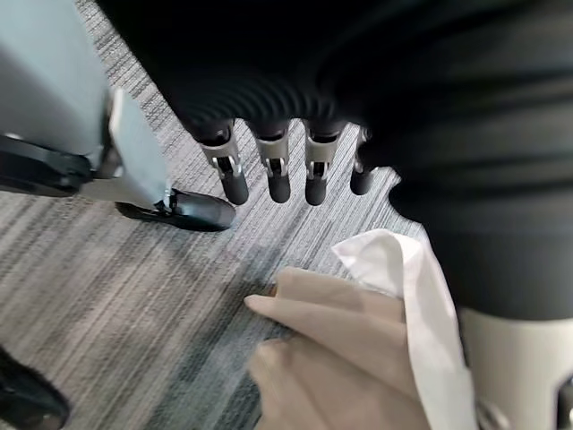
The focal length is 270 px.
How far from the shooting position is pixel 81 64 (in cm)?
13.1

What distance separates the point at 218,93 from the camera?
0.07 metres

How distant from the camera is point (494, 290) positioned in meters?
0.06

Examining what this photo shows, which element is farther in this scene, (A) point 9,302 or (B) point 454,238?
(A) point 9,302

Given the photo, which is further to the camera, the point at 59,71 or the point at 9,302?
the point at 9,302

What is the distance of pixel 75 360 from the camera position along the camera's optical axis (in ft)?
1.35

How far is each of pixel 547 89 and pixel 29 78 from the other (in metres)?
0.16

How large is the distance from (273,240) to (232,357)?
0.711 ft

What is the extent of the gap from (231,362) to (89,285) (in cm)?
26.2

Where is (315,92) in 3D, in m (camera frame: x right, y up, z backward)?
(0.005, 0.031, -0.065)

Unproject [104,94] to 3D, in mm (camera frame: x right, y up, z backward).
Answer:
(-110, 74, -157)

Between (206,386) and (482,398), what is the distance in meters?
0.48

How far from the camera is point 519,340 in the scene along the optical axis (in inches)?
2.50

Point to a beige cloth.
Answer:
(340, 340)

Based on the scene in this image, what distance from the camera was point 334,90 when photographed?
62mm

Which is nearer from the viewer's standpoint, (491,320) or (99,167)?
(491,320)

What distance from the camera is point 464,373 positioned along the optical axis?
0.505 feet

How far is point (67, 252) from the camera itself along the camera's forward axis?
0.43 metres
